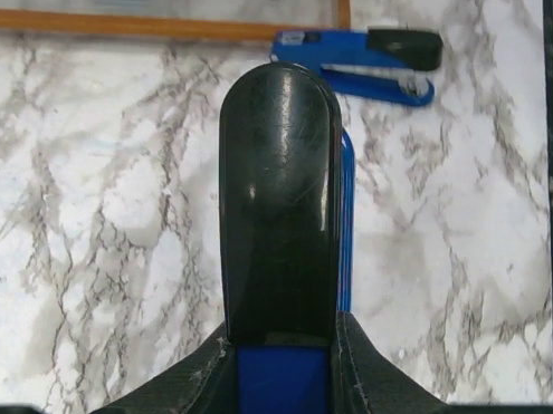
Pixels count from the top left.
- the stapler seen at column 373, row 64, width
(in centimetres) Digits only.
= 5.3
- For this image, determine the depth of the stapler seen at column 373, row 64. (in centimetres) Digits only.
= 43.3
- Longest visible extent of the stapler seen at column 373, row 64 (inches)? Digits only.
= 5.9
